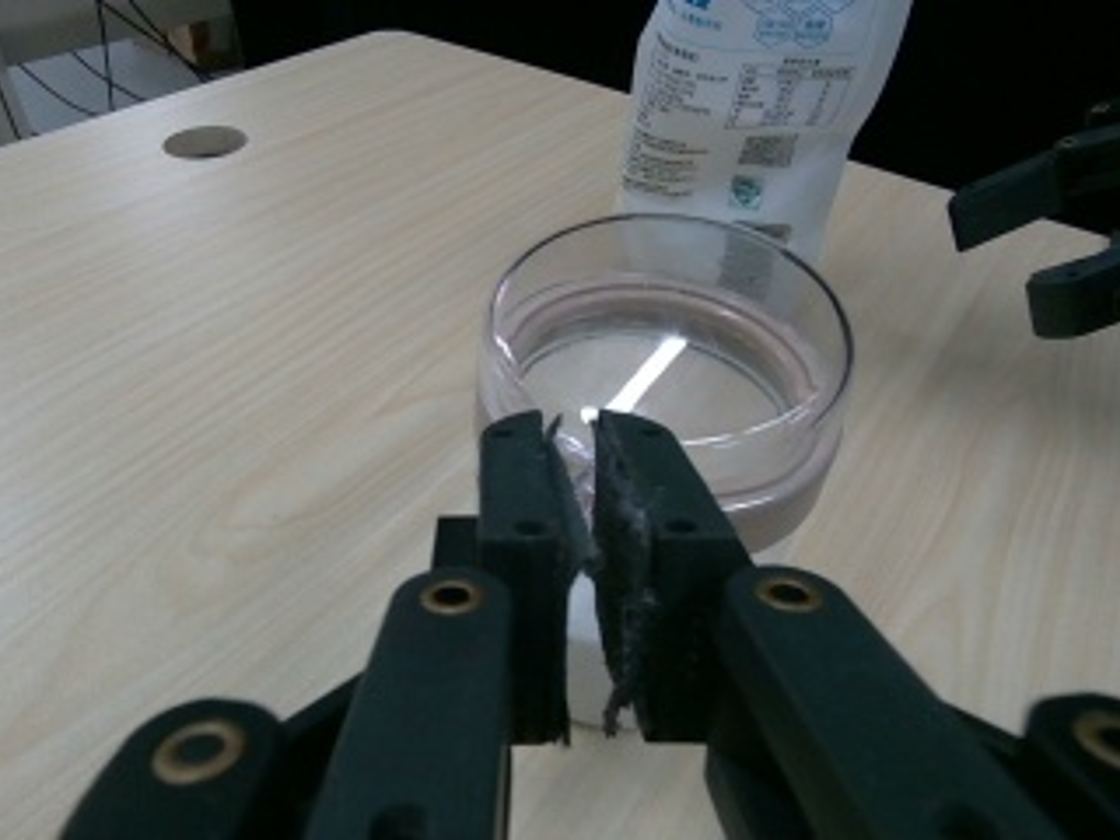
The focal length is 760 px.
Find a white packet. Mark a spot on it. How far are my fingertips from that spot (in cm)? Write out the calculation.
Where the fingertips would meet: pixel (576, 470), depth ~ 11.4 cm
White packet: pixel (761, 71), depth ~ 27.5 cm
Ahead = object depth - fingertip depth = 27.5 - 11.4 = 16.1 cm
Right of the fingertips ~ 8.1 cm
Down from the fingertips ~ -13.4 cm
Total distance = sqrt(ahead**2 + right**2 + down**2) = sqrt(16.1**2 + 8.1**2 + (-13.4)**2) = 22.5 cm
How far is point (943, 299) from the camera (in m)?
0.371
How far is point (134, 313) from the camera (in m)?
0.330
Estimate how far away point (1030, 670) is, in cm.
22.3
